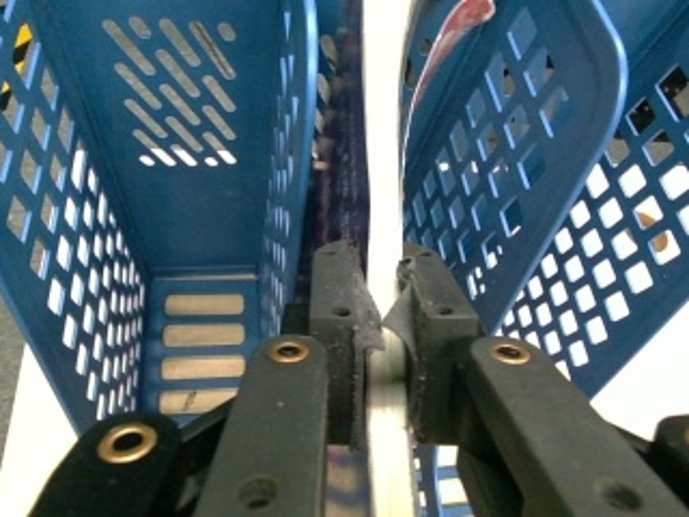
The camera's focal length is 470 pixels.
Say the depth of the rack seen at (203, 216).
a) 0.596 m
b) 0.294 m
b) 0.294 m
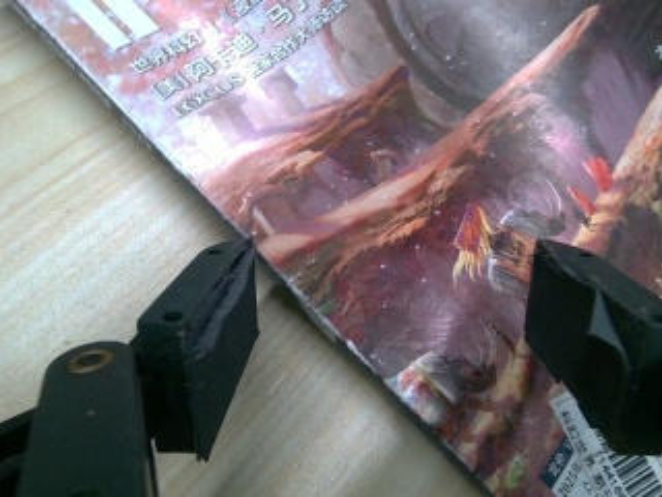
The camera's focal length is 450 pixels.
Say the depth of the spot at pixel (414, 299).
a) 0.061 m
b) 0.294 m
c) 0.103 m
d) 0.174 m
c) 0.103 m
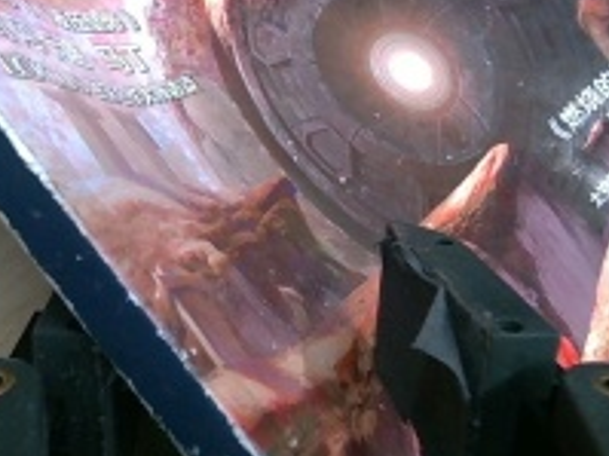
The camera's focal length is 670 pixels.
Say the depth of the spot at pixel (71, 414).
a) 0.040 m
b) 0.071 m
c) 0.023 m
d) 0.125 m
b) 0.071 m
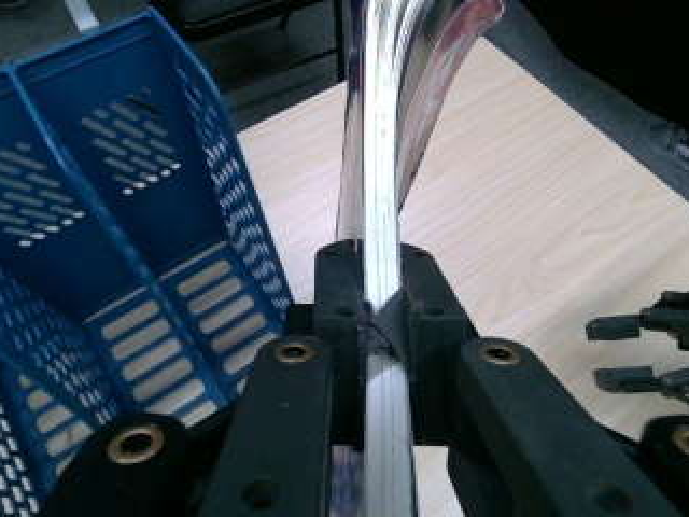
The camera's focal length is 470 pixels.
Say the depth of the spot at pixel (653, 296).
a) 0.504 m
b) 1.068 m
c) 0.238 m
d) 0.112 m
a) 0.504 m
